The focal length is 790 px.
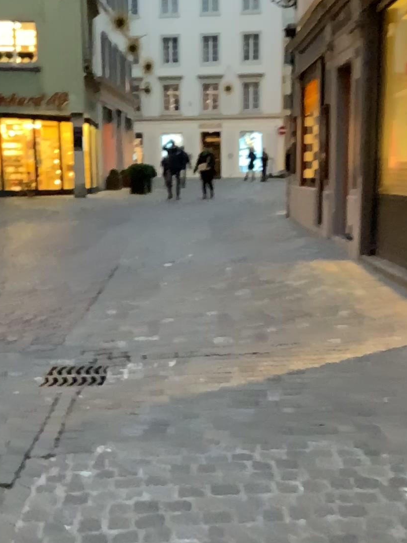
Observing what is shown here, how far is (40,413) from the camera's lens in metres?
3.79

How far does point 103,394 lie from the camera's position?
4061 mm

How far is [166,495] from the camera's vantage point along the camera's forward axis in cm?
287

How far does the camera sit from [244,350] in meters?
4.79

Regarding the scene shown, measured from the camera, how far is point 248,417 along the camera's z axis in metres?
3.67

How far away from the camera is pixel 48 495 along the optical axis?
9.49 ft

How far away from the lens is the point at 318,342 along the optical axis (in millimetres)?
4886

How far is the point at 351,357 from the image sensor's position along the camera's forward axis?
15.0ft

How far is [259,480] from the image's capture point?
2.97 m
